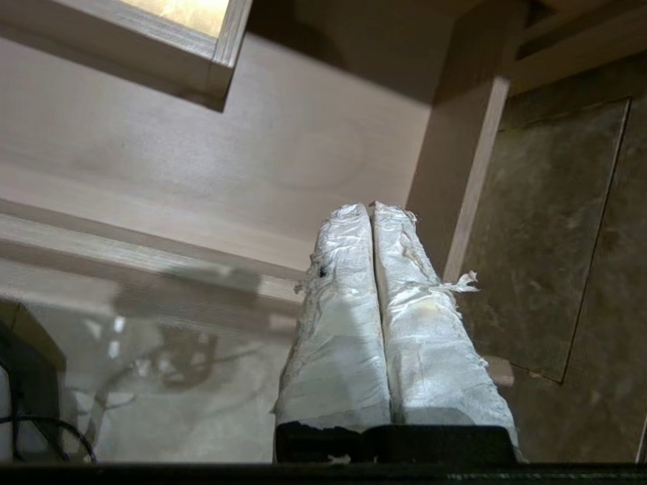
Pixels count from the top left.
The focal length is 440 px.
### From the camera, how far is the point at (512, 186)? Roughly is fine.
I'd say 54 cm.

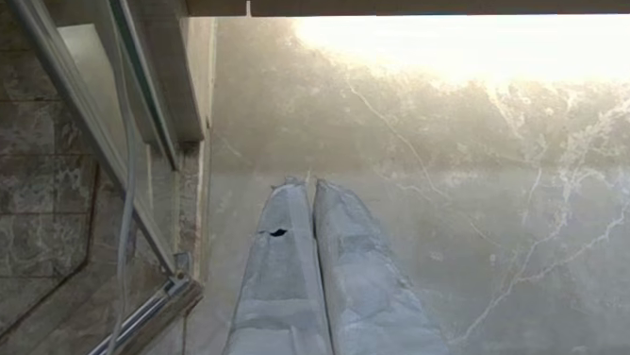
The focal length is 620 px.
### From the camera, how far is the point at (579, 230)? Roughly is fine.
I'd say 74 cm.

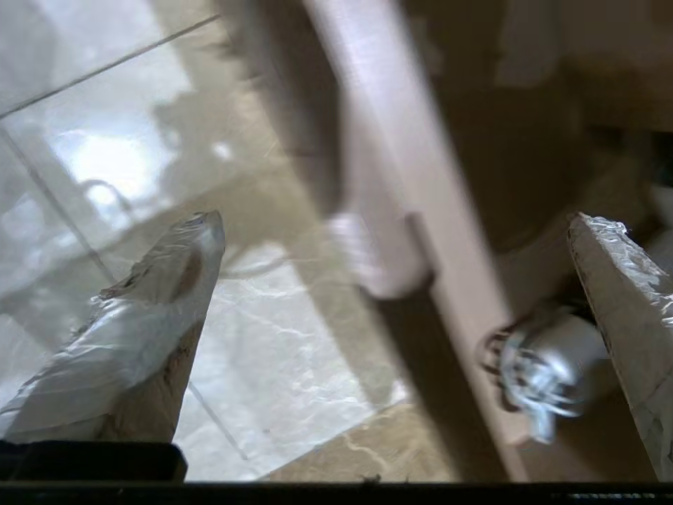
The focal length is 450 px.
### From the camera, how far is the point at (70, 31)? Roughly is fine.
I'd say 43 cm.

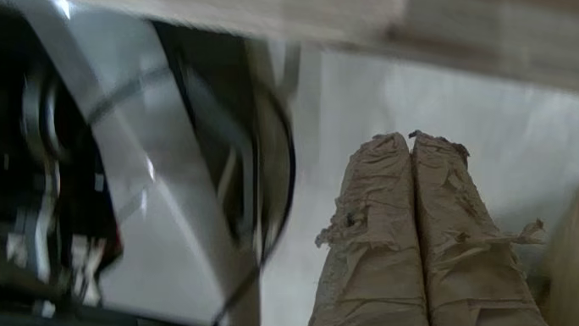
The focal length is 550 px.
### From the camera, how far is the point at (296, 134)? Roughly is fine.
I'd say 75 cm.

